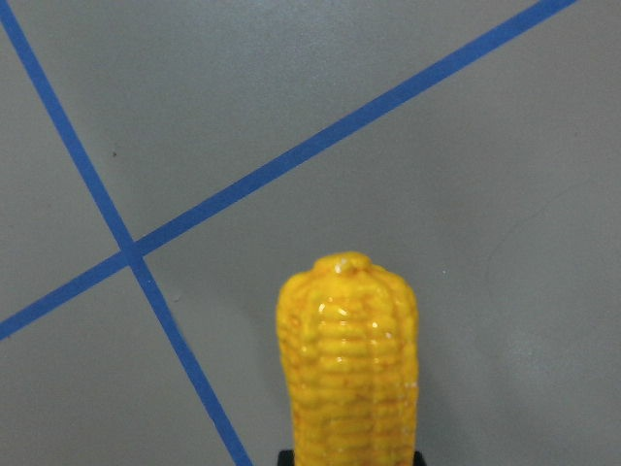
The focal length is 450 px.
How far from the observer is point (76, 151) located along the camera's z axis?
0.28 m

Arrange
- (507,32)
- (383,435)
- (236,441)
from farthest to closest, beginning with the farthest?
(236,441) → (507,32) → (383,435)

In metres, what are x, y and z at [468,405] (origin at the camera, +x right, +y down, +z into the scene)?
(0.090, 0.099, 0.255)

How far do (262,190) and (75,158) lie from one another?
121mm

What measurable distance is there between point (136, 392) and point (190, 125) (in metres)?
0.17

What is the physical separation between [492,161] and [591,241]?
6.8cm

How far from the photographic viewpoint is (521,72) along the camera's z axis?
0.795 feet

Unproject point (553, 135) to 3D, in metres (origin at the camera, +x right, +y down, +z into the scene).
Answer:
(0.132, -0.052, 0.242)

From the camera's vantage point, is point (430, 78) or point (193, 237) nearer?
point (430, 78)

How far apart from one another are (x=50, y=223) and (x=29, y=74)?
9.5 centimetres

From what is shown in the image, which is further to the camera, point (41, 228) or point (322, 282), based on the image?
point (41, 228)

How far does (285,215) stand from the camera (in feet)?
0.86

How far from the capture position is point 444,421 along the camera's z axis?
10.14 inches

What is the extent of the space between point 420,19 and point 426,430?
233 mm

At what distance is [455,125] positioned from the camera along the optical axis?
0.815ft

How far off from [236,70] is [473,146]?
5.60 inches

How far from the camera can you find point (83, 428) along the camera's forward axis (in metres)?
0.29

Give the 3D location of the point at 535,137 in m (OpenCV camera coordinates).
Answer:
(0.122, -0.051, 0.243)

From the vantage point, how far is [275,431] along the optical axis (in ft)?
0.89

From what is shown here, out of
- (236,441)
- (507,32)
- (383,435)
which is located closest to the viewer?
(383,435)

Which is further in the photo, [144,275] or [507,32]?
[144,275]

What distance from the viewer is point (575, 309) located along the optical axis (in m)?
0.24

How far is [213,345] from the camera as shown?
10.78 inches
